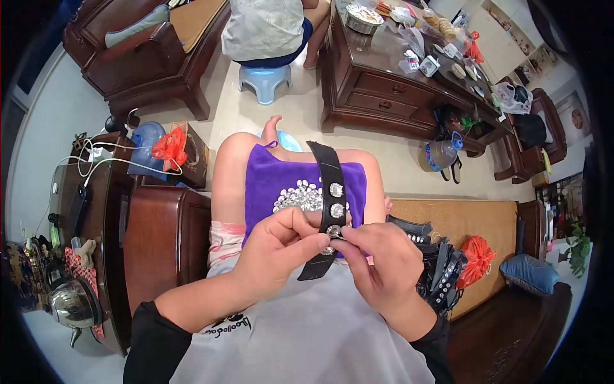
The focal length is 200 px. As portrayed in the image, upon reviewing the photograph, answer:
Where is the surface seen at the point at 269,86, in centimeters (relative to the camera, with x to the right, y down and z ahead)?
(-16.7, -59.3, 98.6)

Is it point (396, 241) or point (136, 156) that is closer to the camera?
point (396, 241)

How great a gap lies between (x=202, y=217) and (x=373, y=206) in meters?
0.389

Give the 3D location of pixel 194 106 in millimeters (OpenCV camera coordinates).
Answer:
(-563, -457, 881)

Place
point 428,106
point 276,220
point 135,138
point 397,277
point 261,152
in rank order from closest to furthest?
1. point 397,277
2. point 276,220
3. point 261,152
4. point 135,138
5. point 428,106

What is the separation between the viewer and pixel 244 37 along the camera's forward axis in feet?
2.125

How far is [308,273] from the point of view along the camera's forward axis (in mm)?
218

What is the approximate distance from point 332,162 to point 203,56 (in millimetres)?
1109

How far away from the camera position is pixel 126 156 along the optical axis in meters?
0.434

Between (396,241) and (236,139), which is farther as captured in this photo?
(236,139)

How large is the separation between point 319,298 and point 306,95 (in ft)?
4.157

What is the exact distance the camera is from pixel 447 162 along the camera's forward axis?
940 millimetres

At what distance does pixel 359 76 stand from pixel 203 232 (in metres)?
0.777

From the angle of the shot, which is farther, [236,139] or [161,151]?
[161,151]

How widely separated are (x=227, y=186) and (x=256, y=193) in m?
0.069

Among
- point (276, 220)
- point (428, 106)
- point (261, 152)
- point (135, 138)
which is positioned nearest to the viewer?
point (276, 220)

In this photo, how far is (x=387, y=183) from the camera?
1163 mm

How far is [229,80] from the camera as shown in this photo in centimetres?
111.4

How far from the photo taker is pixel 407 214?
59.4 centimetres

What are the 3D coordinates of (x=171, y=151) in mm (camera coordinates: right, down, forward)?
(-479, -151, 613)

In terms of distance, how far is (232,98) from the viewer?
1107 millimetres

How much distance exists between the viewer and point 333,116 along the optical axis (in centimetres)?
94.7

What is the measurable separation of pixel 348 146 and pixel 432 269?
78.9 centimetres
